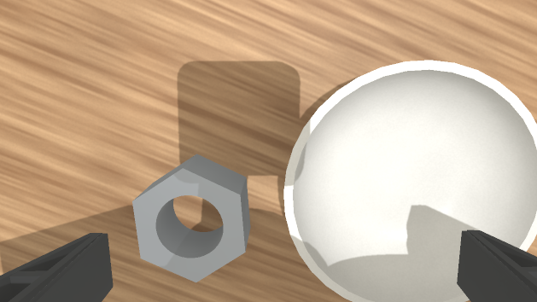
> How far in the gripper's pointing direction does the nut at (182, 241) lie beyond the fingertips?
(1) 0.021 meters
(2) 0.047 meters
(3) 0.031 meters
3
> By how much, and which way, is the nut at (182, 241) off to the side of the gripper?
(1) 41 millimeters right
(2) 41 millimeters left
2
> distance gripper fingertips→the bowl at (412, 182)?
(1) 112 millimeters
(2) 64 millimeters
2
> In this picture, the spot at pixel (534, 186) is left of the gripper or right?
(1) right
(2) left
1
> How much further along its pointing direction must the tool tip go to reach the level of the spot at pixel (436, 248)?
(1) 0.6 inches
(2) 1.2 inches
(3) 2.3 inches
2
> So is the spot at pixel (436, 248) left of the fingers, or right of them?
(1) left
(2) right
2
